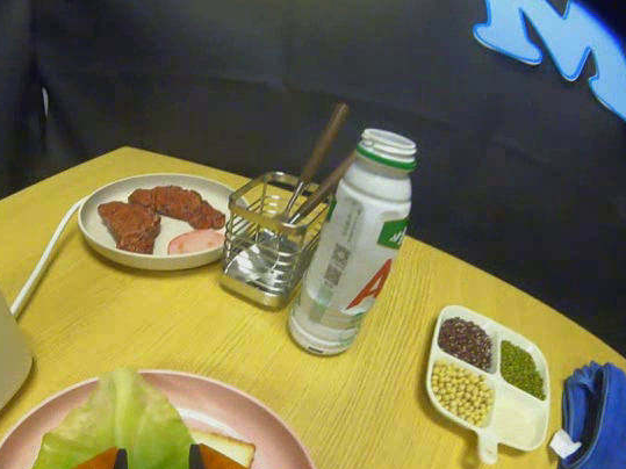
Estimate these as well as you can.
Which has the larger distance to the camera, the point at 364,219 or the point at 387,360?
The point at 387,360
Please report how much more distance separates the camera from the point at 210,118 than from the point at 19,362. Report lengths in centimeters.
About 43.6 centimetres
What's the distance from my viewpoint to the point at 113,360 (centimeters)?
About 26.1 centimetres
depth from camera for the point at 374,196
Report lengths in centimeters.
About 24.6 centimetres
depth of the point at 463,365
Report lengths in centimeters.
About 33.2 centimetres
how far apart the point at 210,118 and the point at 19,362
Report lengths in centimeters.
About 55.3 centimetres
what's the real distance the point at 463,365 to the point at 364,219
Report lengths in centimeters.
About 20.3 centimetres
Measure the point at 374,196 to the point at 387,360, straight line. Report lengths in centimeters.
About 18.4 centimetres
